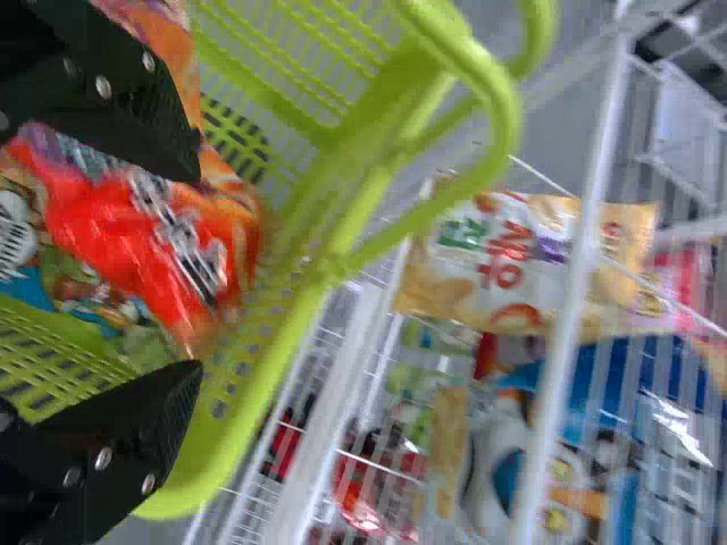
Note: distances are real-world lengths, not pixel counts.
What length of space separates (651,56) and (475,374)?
217.0 centimetres

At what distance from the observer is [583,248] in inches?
9.91

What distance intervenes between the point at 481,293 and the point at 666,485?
0.219 metres

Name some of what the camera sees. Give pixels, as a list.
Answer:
- orange-red snack bag (138, 233)

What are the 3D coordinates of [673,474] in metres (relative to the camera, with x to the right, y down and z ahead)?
(0.217, 0.146, 0.316)

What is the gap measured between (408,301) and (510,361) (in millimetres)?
130

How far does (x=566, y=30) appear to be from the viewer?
1.855 metres

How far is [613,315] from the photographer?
1.336 ft

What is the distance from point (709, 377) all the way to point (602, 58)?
250 millimetres

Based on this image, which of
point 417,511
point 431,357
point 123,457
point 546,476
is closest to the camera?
point 123,457

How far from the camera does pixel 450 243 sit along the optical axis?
0.497m

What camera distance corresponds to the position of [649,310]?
0.453 m

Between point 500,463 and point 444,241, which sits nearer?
point 500,463

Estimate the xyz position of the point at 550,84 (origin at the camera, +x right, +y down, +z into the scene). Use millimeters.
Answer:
(155, -159, 380)

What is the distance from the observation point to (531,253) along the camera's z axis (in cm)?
45.2

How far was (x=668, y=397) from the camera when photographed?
1.087 feet

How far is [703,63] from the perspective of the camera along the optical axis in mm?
2096

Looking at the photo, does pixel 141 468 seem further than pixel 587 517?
No
